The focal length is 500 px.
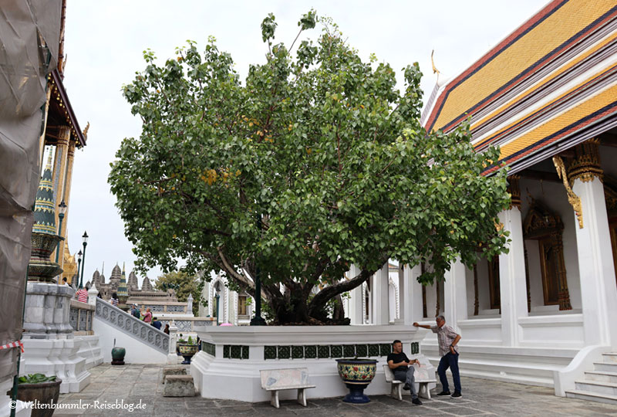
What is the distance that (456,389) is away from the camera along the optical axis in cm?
915

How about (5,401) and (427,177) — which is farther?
(427,177)

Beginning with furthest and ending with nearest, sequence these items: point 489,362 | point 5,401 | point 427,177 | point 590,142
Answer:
point 489,362 → point 590,142 → point 427,177 → point 5,401

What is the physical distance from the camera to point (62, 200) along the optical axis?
26297 millimetres

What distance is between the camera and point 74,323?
48.2 ft

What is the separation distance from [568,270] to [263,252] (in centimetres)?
1012

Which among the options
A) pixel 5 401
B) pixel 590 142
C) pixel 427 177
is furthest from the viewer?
pixel 590 142

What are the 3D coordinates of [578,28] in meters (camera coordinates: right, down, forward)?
(7.88, -5.23, 14.46)

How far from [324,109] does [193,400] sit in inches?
218

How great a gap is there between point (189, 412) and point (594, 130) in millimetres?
8886

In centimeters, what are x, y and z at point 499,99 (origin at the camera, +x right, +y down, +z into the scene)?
(649, -371, 1686)

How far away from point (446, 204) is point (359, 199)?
1503 millimetres

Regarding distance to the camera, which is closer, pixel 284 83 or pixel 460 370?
pixel 284 83

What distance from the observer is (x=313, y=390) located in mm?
8992

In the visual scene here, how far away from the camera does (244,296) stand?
4256 cm

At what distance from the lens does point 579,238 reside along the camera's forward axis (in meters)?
10.6

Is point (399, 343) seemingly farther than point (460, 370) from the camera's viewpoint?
No

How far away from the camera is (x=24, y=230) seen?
466 centimetres

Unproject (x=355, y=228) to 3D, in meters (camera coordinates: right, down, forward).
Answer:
(0.83, 0.36, 8.63)

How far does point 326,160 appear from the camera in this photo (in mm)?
8867

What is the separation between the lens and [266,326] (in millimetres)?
9141

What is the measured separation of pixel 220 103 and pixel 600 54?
9828mm

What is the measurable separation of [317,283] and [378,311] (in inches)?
406
